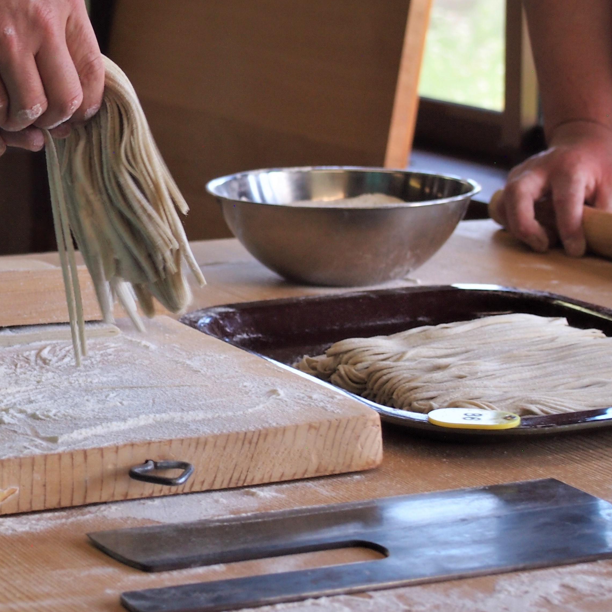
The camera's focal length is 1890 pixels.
> I'd like to know the width of the bundle of soba noodle seen at column 118, row 213.
About 0.09 metres, judging by the image.
> Please tell me the depth of the stainless steel mixing bowl seen at column 340, row 228 as seen from the camera.
Depth: 1.51 metres.
> I'd like the real length of the yellow round tag seen at column 474, row 418, please.
It's about 0.06 metres long.
> What is the longest dimension of the metal d-ring on board seen at column 162, row 479?
My estimate is 0.04 metres.
> how far is the metal d-ring on board seen at column 162, row 479 from the bundle of soba noodle seen at column 118, row 213 in real life
They're about 0.23 metres apart.
> Tell me the distance from the viewpoint to the bundle of soba noodle seen at column 118, row 213.
I'd say 1.26 metres.
